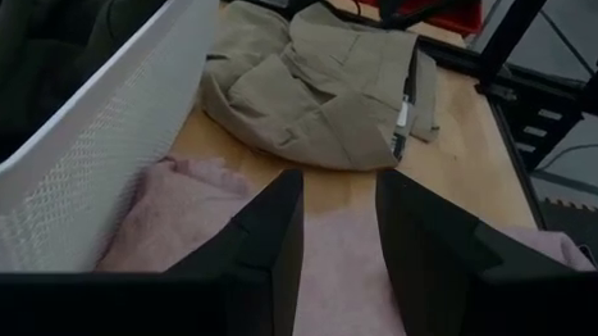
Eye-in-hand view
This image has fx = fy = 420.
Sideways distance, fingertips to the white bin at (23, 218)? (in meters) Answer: 0.124 meters left
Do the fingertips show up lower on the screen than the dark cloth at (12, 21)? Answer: yes
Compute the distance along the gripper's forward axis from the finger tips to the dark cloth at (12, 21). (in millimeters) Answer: 176 millimeters
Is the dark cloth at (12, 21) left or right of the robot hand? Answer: left
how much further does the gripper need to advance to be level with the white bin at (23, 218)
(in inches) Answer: 1.8 inches
